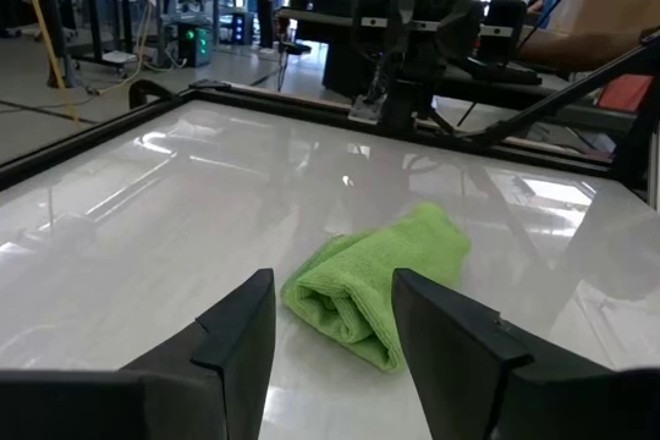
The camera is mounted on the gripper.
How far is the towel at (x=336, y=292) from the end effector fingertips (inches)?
5.7 in
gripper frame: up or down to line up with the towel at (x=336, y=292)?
down
